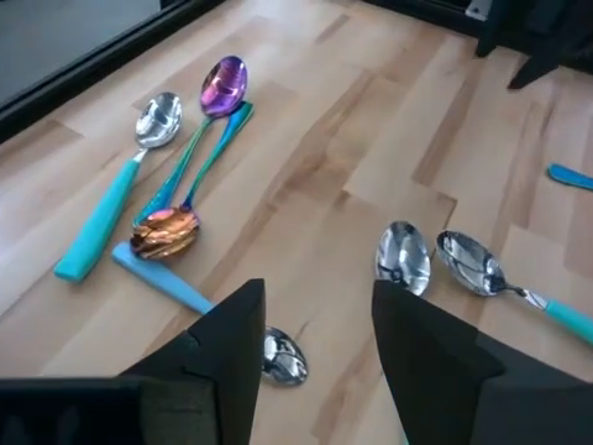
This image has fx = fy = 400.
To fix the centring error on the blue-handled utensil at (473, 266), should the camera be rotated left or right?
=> right
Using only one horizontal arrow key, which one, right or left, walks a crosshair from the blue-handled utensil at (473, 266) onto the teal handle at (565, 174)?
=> right
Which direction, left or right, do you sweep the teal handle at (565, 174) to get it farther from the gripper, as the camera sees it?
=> right
